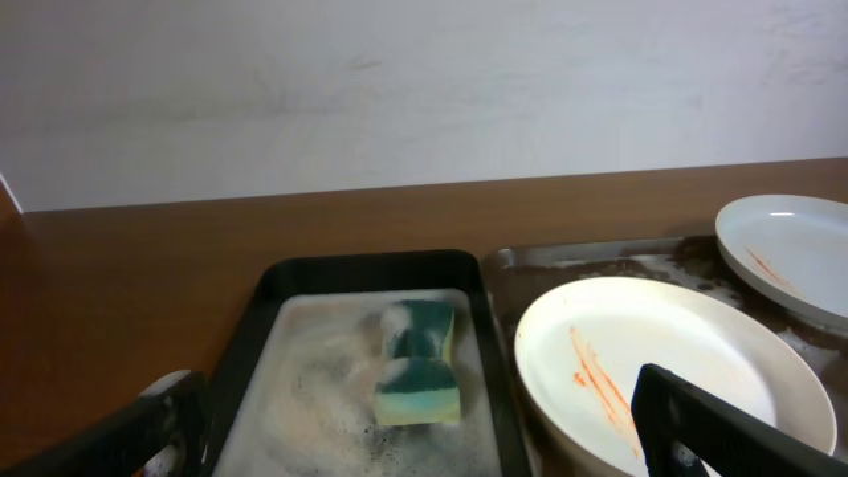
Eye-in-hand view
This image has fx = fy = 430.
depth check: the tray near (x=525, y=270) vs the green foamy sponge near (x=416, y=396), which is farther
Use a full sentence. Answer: In this photo, of the tray near (x=525, y=270) and the green foamy sponge near (x=416, y=396), the more distant one is the tray.
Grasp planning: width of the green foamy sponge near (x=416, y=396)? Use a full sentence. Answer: The span of the green foamy sponge near (x=416, y=396) from edge to edge is 5.1 centimeters.
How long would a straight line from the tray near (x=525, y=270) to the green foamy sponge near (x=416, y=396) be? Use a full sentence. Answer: The green foamy sponge near (x=416, y=396) lies at a distance from the tray near (x=525, y=270) of about 20.2 centimeters.
